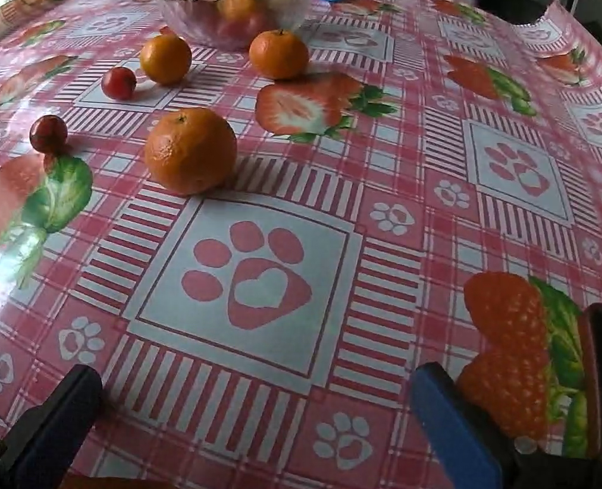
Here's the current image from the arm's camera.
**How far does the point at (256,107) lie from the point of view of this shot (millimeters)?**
202 mm

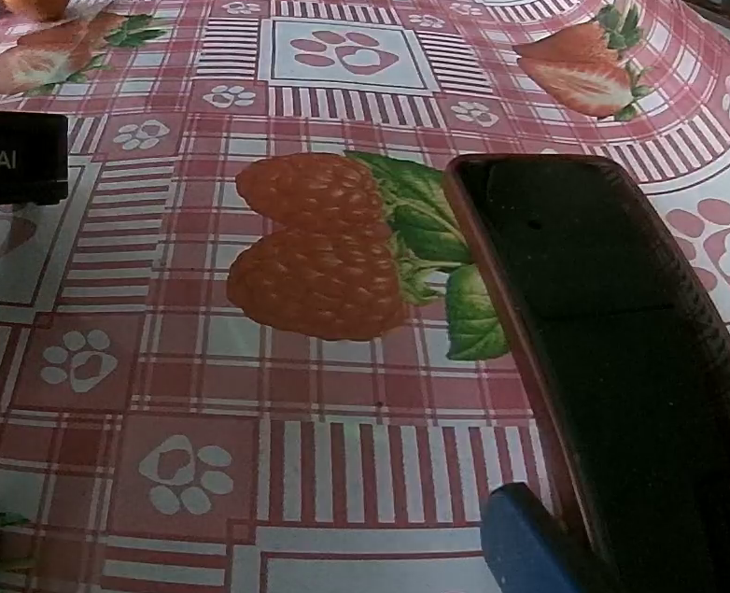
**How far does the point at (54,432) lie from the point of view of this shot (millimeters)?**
113 mm

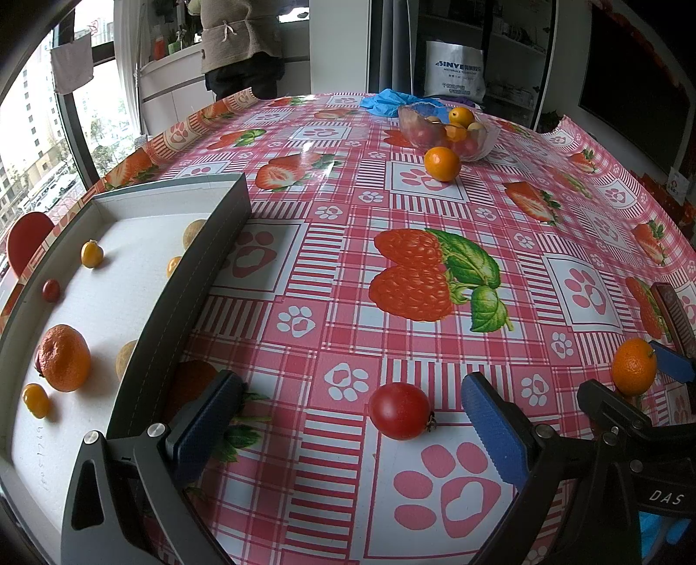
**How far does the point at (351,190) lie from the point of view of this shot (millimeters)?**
216 mm

